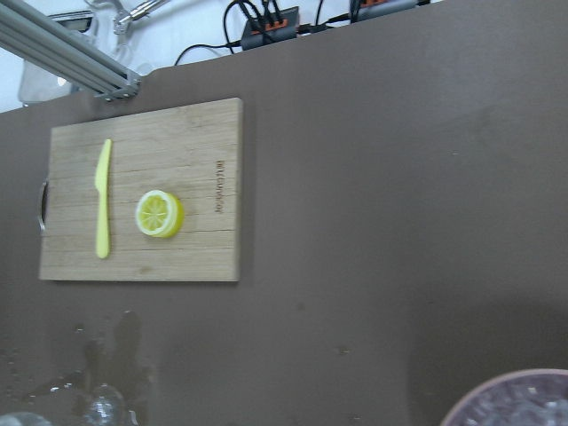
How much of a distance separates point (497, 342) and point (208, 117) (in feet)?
1.410

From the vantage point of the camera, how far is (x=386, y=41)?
492 millimetres

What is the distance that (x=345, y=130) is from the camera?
1.628 ft

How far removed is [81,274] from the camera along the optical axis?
1.935ft

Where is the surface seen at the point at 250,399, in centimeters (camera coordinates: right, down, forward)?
(-4.2, 22.7, 49.6)

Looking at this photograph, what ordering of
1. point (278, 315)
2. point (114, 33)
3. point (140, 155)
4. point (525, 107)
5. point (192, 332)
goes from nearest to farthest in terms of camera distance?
point (525, 107) → point (278, 315) → point (192, 332) → point (140, 155) → point (114, 33)

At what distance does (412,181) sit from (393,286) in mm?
119

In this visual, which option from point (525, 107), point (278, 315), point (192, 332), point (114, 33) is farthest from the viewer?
point (114, 33)

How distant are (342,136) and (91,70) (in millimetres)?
342

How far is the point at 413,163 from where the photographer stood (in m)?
0.464

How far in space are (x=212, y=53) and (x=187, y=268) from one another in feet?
1.244

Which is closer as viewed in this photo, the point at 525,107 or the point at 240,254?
the point at 525,107

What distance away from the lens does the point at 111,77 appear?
0.565 metres

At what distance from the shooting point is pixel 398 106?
1.567 feet

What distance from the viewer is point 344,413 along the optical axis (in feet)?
1.496

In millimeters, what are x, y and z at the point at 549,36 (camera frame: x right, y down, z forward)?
(280, -185, 431)

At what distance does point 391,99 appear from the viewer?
48.1 cm

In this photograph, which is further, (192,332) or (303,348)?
(192,332)

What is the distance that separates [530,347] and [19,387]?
0.700m

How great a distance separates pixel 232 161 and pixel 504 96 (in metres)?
0.320

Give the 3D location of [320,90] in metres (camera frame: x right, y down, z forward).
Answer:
(0.045, -0.152, 0.514)

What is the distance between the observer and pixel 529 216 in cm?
41.8

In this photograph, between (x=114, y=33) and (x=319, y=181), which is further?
(x=114, y=33)
